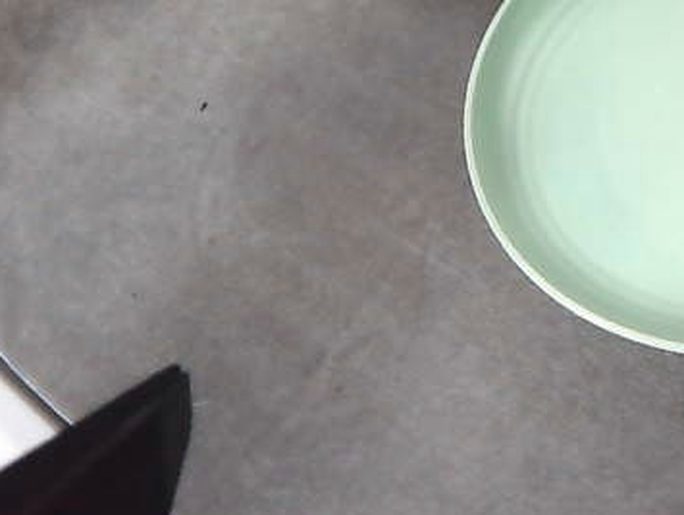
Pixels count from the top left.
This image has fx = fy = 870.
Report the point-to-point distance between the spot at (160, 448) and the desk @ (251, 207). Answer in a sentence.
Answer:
The segment joining the spot at (160, 448) and the desk @ (251, 207) has a length of 0.299 meters.
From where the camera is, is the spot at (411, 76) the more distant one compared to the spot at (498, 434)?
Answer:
Yes
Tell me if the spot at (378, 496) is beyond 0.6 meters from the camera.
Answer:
No
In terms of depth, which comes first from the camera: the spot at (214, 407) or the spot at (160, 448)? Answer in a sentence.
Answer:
Of the spot at (214, 407) and the spot at (160, 448), the one in front from the camera's view is the spot at (160, 448).
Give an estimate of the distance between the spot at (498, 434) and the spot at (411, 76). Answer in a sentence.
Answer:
The segment joining the spot at (498, 434) and the spot at (411, 76) has a length of 0.168 meters.
